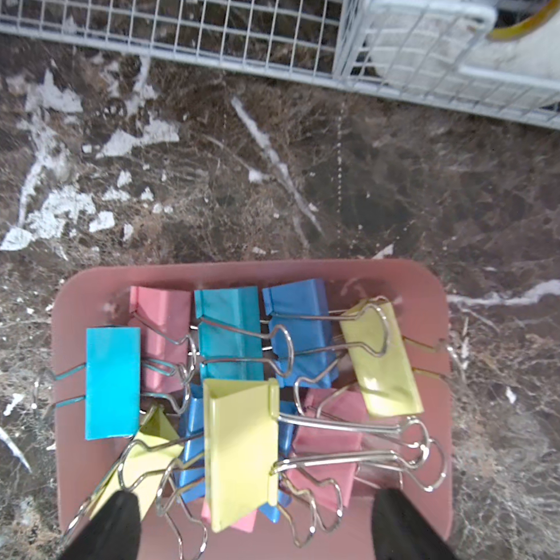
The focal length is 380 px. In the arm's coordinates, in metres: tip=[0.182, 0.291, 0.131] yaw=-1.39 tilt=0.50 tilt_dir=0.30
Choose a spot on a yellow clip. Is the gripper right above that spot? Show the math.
Yellow clip: at (239, 403)
Where the gripper would land: (264, 428)
Gap right in the image: about -0.010 m
Gap up in the image: about 0.011 m
Image right, in the arm's axes = (cos(yaw), sin(yaw)) = (cos(-1.39), sin(-1.39)) = (0.180, -0.984)
Image up, in the arm's axes = (-sin(yaw), cos(yaw)) = (0.984, 0.180)
Move = gap right * image right + gap up * image up = -0.010 * (0.180, -0.984) + 0.011 * (0.984, 0.180) = (0.009, 0.012) m
Goal = tip + move = (0.182, 0.291) + (0.009, 0.012) = (0.191, 0.303) m
Distance to move = sqrt(0.009^2 + 0.012^2) = 0.015 m
Lined up (within 0.02 m)? 0.015 < 0.02, so yes
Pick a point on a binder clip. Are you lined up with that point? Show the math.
Binder clip: at (228, 309)
Where the gripper would land: (264, 428)
Gap right in the image: about -0.020 m
Gap up in the image: about 0.046 m
Image right, in the arm's axes = (cos(yaw), sin(yaw)) = (cos(-1.39), sin(-1.39)) = (0.180, -0.984)
Image up, in the arm's axes = (-sin(yaw), cos(yaw)) = (0.984, 0.180)
Move = gap right * image right + gap up * image up = -0.020 * (0.180, -0.984) + 0.046 * (0.984, 0.180) = (0.042, 0.028) m
Goal = tip + move = (0.182, 0.291) + (0.042, 0.028) = (0.224, 0.319) m
Distance to move = sqrt(0.042^2 + 0.028^2) = 0.050 m
Lined up (within 0.02 m)? 0.050 >= 0.02, so no
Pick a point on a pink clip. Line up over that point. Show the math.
Pink clip: at (159, 306)
Where the gripper would land: (264, 428)
Gap right in the image: about -0.055 m
Gap up in the image: about 0.048 m
Image right, in the arm's axes = (cos(yaw), sin(yaw)) = (cos(-1.39), sin(-1.39)) = (0.180, -0.984)
Image up, in the arm's axes = (-sin(yaw), cos(yaw)) = (0.984, 0.180)
Move = gap right * image right + gap up * image up = -0.055 * (0.180, -0.984) + 0.048 * (0.984, 0.180) = (0.037, 0.063) m
Goal = tip + move = (0.182, 0.291) + (0.037, 0.063) = (0.219, 0.354) m
Distance to move = sqrt(0.037^2 + 0.063^2) = 0.073 m
Lined up already (within 0.02 m)? 0.073 >= 0.02, so no
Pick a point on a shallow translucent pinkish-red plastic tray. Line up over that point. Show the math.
Shallow translucent pinkish-red plastic tray: at (98, 303)
Where the gripper would land: (264, 428)
Gap right in the image: about -0.086 m
Gap up in the image: about 0.049 m
Image right, in the arm's axes = (cos(yaw), sin(yaw)) = (cos(-1.39), sin(-1.39)) = (0.180, -0.984)
Image up, in the arm's axes = (-sin(yaw), cos(yaw)) = (0.984, 0.180)
Move = gap right * image right + gap up * image up = -0.086 * (0.180, -0.984) + 0.049 * (0.984, 0.180) = (0.033, 0.093) m
Goal = tip + move = (0.182, 0.291) + (0.033, 0.093) = (0.215, 0.384) m
Distance to move = sqrt(0.033^2 + 0.093^2) = 0.099 m
Lined up already (within 0.02 m)? 0.099 >= 0.02, so no
